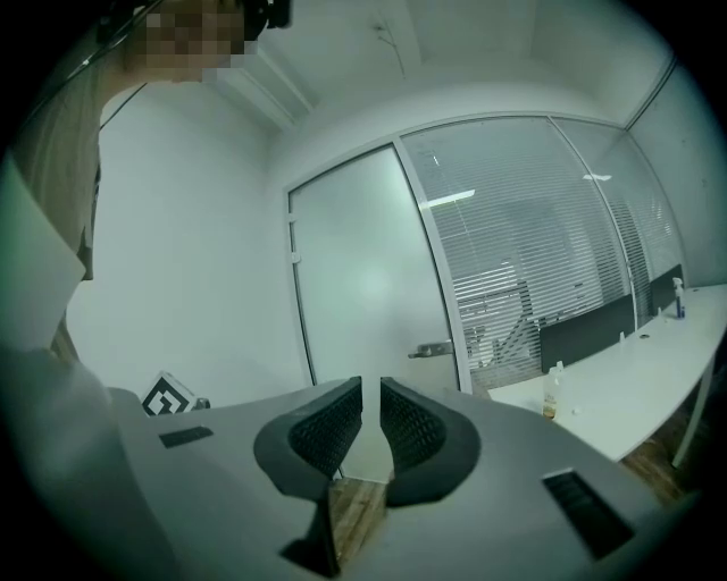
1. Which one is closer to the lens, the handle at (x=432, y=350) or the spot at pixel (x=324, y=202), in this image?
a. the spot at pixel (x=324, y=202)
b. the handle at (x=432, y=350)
b
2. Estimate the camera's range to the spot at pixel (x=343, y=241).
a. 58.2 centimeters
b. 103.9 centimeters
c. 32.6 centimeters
b
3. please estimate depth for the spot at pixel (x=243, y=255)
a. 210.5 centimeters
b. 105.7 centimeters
b
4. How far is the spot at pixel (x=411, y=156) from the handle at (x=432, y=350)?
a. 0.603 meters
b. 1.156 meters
b
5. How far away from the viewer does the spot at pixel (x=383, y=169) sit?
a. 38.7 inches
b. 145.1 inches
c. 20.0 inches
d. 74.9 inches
a
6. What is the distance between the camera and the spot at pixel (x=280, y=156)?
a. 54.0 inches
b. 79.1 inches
a
